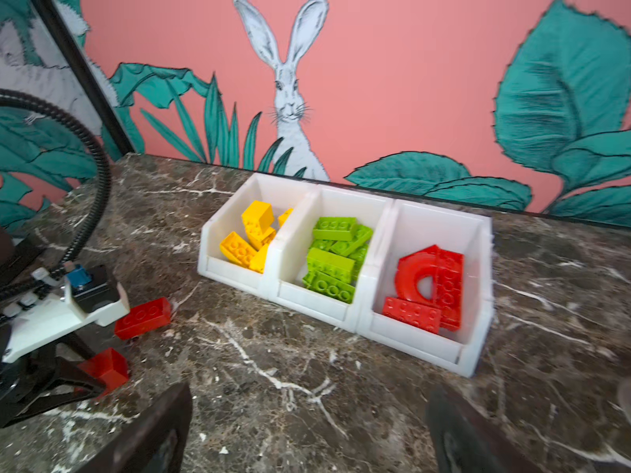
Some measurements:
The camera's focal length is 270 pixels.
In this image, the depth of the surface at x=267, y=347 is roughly 33.4 centimeters.
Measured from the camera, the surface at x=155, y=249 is 46.7 centimeters away.
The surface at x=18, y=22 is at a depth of 53.5 centimeters.
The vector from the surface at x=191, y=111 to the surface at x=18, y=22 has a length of 35.8 centimeters.
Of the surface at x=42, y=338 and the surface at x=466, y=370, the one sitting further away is the surface at x=466, y=370.
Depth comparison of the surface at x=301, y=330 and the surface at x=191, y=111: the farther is the surface at x=191, y=111.
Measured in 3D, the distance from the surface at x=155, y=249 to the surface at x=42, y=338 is 25.8 centimeters.
